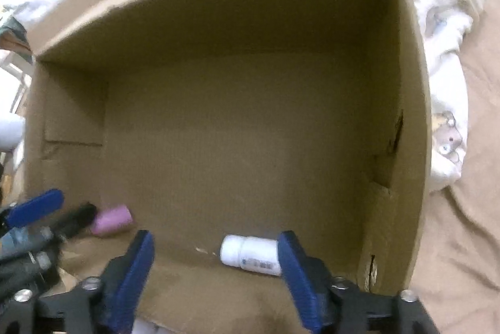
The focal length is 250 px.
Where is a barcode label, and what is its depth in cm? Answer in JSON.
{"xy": [262, 264], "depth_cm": 16.3}
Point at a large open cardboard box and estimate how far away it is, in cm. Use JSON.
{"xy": [415, 95], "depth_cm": 6.7}
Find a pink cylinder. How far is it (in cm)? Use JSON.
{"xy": [111, 219], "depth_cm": 22.3}
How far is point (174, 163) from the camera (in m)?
0.220
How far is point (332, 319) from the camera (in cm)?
5.9
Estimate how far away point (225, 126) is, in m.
0.198
